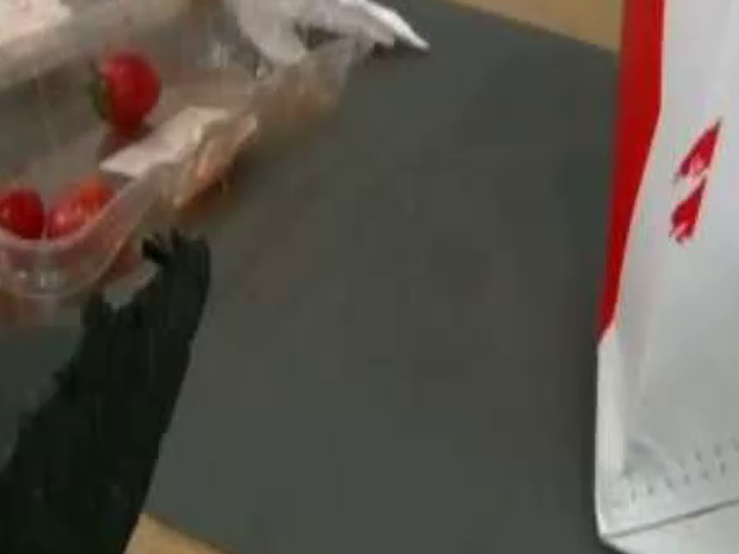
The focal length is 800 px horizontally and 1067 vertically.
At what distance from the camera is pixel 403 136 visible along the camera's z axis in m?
0.38

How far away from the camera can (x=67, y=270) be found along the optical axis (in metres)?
0.24

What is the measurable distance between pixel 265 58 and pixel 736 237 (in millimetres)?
280

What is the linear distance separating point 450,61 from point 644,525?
291 millimetres

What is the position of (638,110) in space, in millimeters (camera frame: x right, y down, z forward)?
(73, -34, 207)

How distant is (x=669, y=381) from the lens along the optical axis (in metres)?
0.19

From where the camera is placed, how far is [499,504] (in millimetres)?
218

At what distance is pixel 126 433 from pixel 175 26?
0.32m

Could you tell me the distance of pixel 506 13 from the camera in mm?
536

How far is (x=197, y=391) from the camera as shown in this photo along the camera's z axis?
0.791 feet

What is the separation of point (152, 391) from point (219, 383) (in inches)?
5.43

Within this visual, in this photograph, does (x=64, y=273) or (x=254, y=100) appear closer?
(x=64, y=273)

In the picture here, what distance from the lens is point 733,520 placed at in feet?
0.61

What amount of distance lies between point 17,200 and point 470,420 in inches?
5.89

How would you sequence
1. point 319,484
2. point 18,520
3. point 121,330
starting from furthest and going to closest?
point 319,484 → point 121,330 → point 18,520

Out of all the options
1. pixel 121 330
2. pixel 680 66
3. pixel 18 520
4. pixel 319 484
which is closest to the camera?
pixel 18 520

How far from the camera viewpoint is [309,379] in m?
0.25

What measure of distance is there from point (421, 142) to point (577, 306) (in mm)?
113

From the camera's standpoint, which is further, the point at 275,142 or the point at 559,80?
the point at 559,80

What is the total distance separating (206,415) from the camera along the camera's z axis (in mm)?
234

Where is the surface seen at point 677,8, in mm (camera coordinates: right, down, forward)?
(74, -48, 183)

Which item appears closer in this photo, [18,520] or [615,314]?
[18,520]

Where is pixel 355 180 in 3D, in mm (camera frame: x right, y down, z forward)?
(-4, -31, 341)
